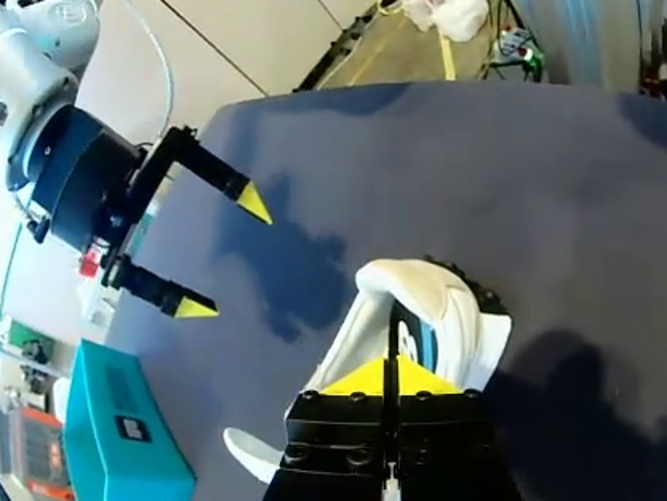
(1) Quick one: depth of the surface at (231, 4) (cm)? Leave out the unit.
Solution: 166.6
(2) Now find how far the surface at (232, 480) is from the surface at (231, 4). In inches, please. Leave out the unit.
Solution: 91.3
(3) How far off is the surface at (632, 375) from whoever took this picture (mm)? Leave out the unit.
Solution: 153
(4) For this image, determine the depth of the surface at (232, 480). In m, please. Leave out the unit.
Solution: 0.342
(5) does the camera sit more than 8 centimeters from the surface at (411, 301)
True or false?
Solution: True
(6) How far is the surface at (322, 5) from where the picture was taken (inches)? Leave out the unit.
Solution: 79.6
